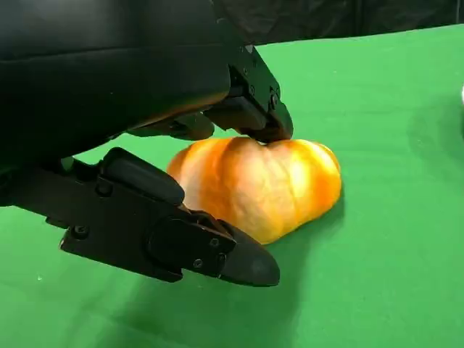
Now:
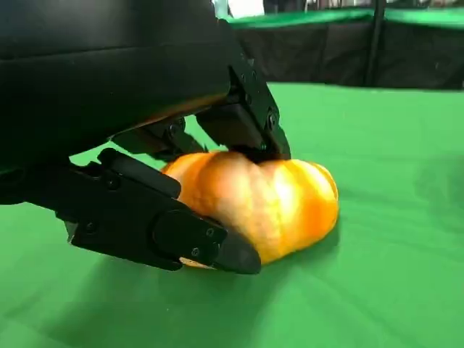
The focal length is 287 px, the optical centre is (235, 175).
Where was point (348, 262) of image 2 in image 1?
[355, 222]
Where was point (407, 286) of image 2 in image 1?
[407, 237]
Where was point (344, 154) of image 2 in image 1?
[340, 116]
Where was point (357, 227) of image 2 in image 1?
[359, 189]
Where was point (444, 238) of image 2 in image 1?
[438, 188]
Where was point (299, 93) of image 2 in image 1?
[289, 54]
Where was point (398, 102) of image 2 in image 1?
[389, 49]
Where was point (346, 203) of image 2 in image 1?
[347, 167]
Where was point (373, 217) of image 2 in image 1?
[373, 178]
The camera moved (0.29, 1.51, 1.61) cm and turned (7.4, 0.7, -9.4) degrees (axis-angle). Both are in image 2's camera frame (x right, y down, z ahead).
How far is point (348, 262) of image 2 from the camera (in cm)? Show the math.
Same point in image 1: (355, 222)
Lens distortion: small
Without the rotation = (355, 222) rotated by (-7.4, -0.7, 9.4) degrees = (342, 280)
Parallax in y = 280 - 262 = 18 px
Pixels from centre = 280 - 175 = 105 px
Depth = (focal length · move down - pixels from centre · move ahead) / parallax = (287 · 1.51 - 105 · 1.61) / 18 = (433.37 - 169.05) / 18 = 264.32 / 18 = 14.7 cm
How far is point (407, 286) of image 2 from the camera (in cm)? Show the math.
Same point in image 1: (407, 237)
Lens distortion: small
Without the rotation = (407, 237) rotated by (-7.4, -0.7, 9.4) degrees = (394, 305)
Parallax in y = 305 - 286 = 19 px
Pixels from centre = 305 - 175 = 130 px
Depth = (focal length · move down - pixels from centre · move ahead) / parallax = (287 · 1.51 - 130 · 1.61) / 19 = (433.37 - 209.3) / 19 = 224.07 / 19 = 11.8 cm
